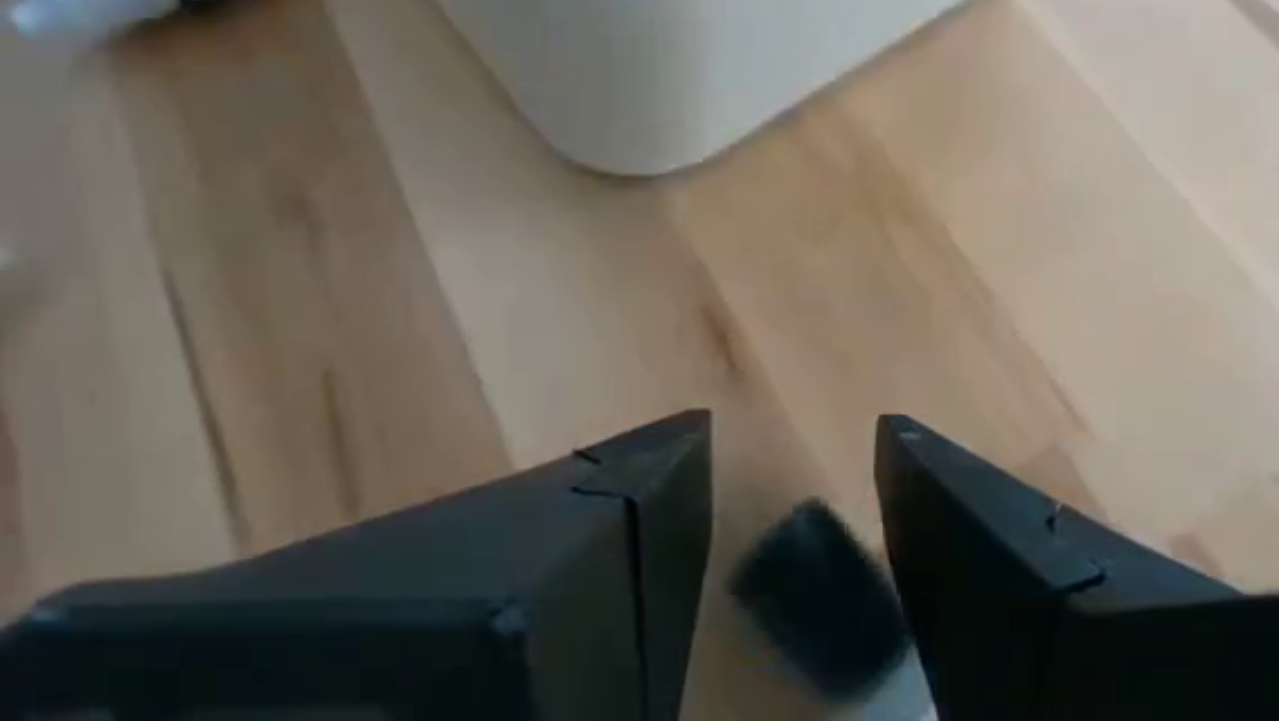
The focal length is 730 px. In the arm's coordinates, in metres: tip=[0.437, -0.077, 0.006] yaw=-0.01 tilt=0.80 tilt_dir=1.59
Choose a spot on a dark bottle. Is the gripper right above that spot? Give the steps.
Dark bottle: at (811, 589)
Spot straight below the gripper: (799, 468)
Gap right in the image ~ 0.000 m
Gap up in the image ~ -0.020 m
Image right, in the arm's axes = (cos(yaw), sin(yaw)) = (cos(-0.01), sin(-0.01)) = (1.000, -0.010)
Image up, in the arm's axes = (-sin(yaw), cos(yaw)) = (0.010, 1.000)
Move = gap right * image right + gap up * image up = 0.000 * (1.000, -0.010) + (-0.020) * (0.010, 1.000) = (0.000, -0.020) m
Target = tip + move = (0.437, -0.077) + (0.000, -0.020) = (0.437, -0.097) m
Length of the move = sqrt(0.000**2 + (-0.020)**2) = 0.02000 m
Lined up (within 0.02 m)? 0.02000 >= 0.02, so no
